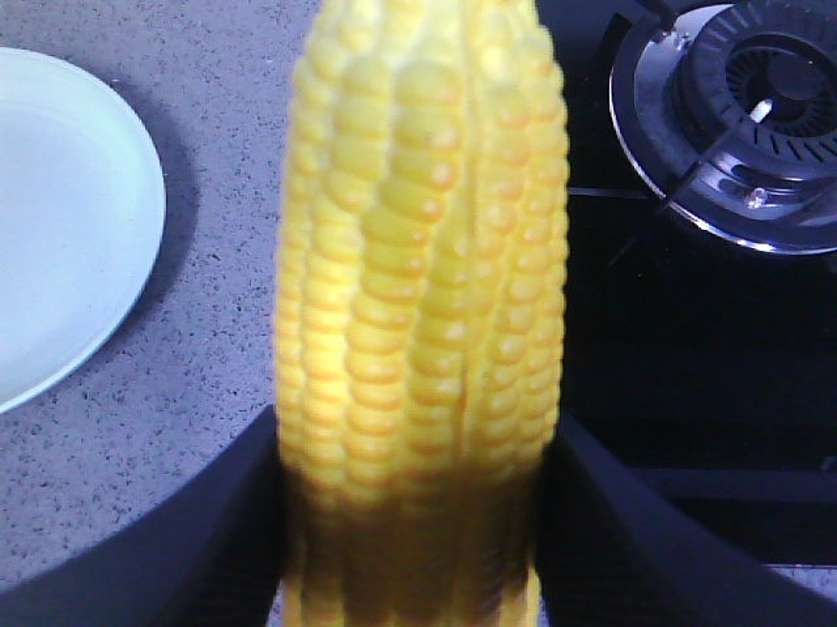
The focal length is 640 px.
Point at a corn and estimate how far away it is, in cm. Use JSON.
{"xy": [423, 231], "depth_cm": 8.3}
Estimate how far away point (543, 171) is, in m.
0.089
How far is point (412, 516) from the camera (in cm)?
9.0
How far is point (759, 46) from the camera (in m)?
0.356
